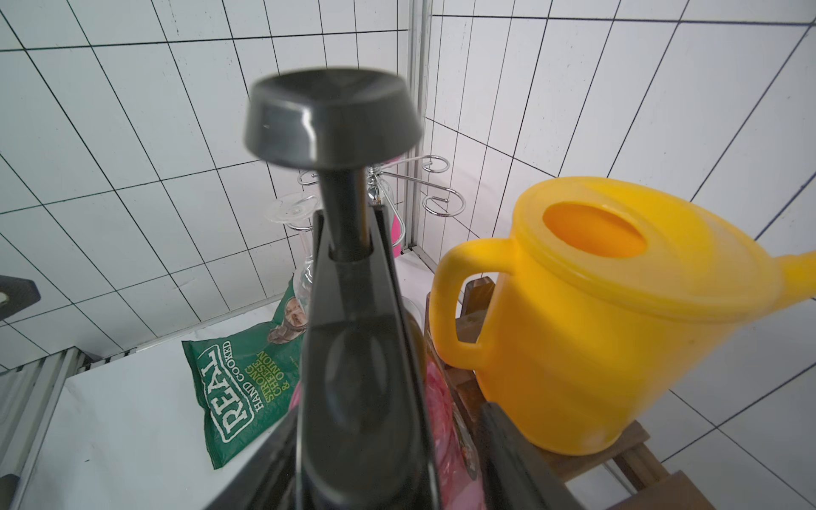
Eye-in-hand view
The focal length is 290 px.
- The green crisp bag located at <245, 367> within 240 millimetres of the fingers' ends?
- nope
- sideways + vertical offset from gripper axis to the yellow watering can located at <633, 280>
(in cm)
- right: 8 centimetres / up: 4 centimetres
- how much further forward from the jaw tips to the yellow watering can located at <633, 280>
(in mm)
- around 24 millimetres
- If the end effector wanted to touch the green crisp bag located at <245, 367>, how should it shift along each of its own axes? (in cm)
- left: 24 centimetres / down: 26 centimetres / forward: 26 centimetres
